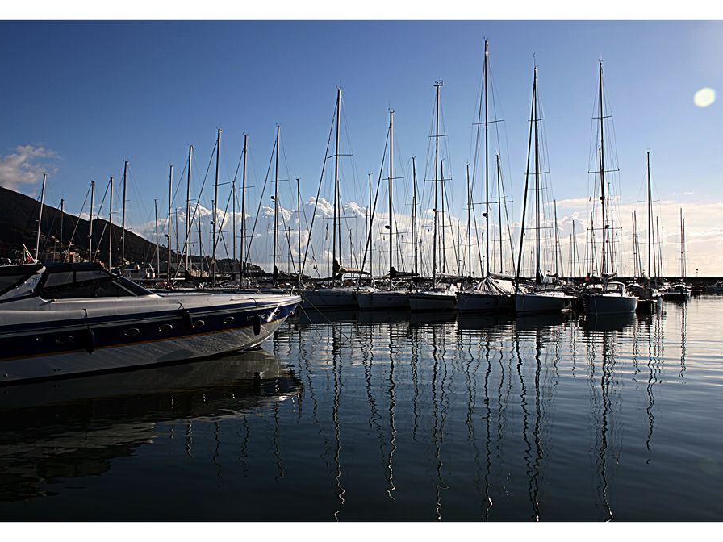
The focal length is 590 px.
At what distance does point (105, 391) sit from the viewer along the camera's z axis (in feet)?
35.9

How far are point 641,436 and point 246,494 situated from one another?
5269 millimetres

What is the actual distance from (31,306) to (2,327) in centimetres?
83

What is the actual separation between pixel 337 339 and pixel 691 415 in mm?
13567

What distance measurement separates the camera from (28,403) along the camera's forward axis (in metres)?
9.97

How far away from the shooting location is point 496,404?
9.82m

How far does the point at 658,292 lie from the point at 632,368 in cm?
4617

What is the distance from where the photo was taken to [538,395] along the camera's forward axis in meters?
10.5

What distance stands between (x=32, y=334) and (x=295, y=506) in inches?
321

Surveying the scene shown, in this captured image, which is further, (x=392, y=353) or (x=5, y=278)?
(x=392, y=353)

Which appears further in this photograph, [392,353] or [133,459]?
[392,353]

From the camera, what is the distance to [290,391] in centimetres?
1103

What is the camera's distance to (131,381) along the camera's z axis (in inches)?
471

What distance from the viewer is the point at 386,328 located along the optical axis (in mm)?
26203

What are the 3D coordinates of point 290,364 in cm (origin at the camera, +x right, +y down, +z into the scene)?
(-176, 233, 1463)

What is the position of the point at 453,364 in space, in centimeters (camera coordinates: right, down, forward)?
(227, 233, 1452)

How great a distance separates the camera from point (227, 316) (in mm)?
14242

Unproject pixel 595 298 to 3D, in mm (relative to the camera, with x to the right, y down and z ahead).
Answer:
(14057, 1626, 35125)

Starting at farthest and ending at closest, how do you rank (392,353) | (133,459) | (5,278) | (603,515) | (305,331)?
(305,331), (392,353), (5,278), (133,459), (603,515)

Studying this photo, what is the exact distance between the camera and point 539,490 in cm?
587

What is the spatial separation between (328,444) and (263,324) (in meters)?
8.02

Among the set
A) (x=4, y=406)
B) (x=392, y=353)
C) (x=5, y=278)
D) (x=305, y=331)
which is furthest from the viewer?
(x=305, y=331)

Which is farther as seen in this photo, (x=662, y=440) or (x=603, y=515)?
(x=662, y=440)
